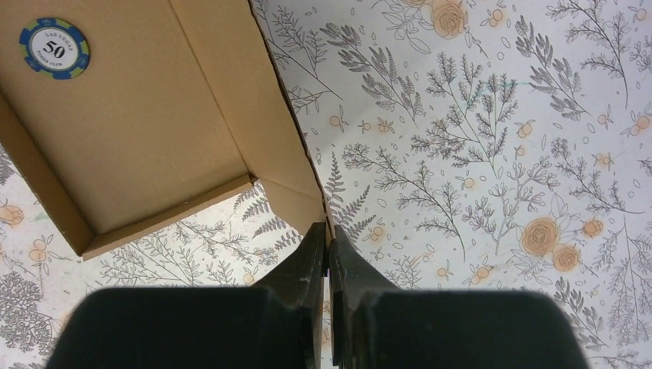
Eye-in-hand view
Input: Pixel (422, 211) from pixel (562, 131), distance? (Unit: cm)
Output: 14.7 centimeters
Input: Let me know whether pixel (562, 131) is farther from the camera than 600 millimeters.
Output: No
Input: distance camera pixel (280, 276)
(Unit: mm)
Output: 84 millimeters
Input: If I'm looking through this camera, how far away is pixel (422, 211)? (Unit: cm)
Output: 30.5 centimeters
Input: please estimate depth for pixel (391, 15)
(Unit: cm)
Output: 26.4 centimeters
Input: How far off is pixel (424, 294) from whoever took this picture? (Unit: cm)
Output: 3.3 centimeters
